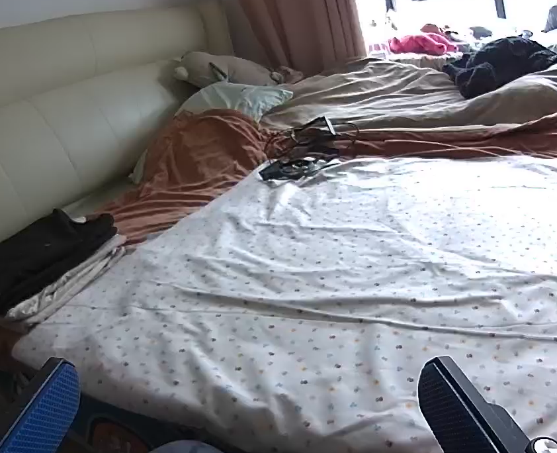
**Report the depth difference of the surface at (547, 210) with respect to the surface at (34, 308). Measure in cm.**
9.1 cm

**Report the depth difference of the surface at (457, 112) with respect to the surface at (399, 281). Measure in cm.**
57.9 cm

**Depth estimate for the surface at (153, 406), please. Measure in cm.**
40.6 cm

**Say how far the surface at (457, 112) is from the surface at (417, 268). Measure in cm.**
77.3 cm

**Please tell me the depth of the surface at (556, 220) as seen from the camera. Measure in cm.**
59.5 cm

**Find the depth of the surface at (417, 268). Measure in cm.**
55.2 cm

**How far is the surface at (556, 220) located from the surface at (547, 210)? Measure in cm.**
4.5 cm

